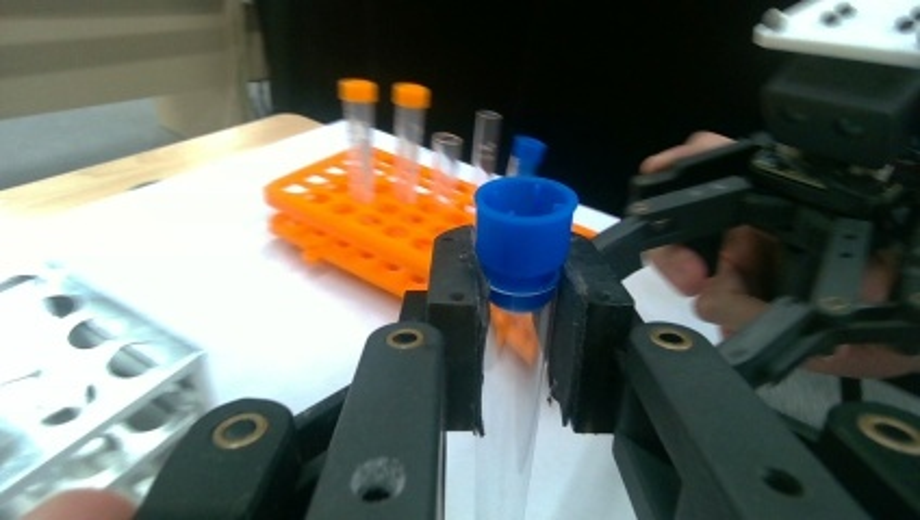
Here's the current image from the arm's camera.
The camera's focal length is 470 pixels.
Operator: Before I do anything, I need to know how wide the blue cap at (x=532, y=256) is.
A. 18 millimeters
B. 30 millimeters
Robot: A. 18 millimeters
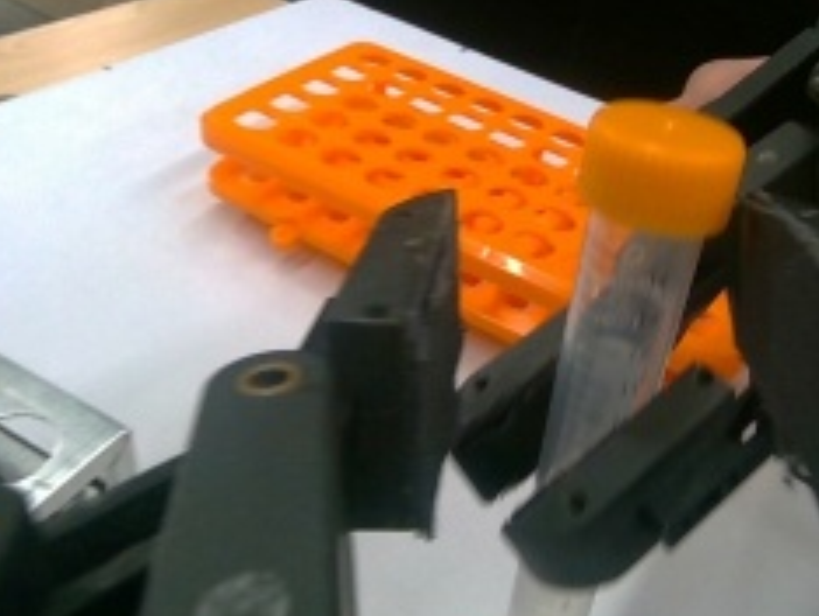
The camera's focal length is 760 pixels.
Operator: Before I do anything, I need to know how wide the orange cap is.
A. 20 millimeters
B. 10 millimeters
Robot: A. 20 millimeters
